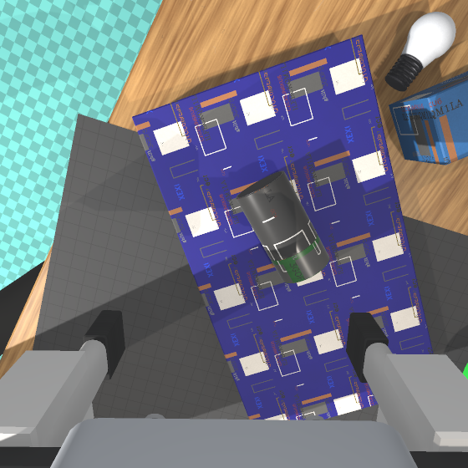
Where's the bulb relative to you, gripper frame, all three ways? In centimeters, please. Reply in plain English.
You'd move 11.6 cm right, 12.4 cm up and 12.4 cm forward.
In the direction the gripper is pointing, how far off is the battery? In centimeters, please. Reply in plain English.
Roughly 7.1 cm ahead of the tips.
How far off is the box at (342, 200) from the fingertips in each gripper direction? In centimeters, please. Reply in plain English.
The move is 6.9 cm right, 3.2 cm up and 10.5 cm forward.
Give the horizontal offset in the image from the fingertips to the battery. In centimeters, please. Reply in plain English.
From here, 2.7 cm right.
How far is it from the fingertips to pixel (216, 383)? In centimeters, please. Reply in plain English.
Around 19.1 cm to pixel (216, 383).
Which of pixel (199, 343) and pixel (366, 307) has the smaller distance to the fingertips? Reply in plain English.
Pixel (366, 307) is nearest.
Is moving up or moving down in the wrist cam view what aims the gripper at the battery? Reply in plain English.
The answer is up.
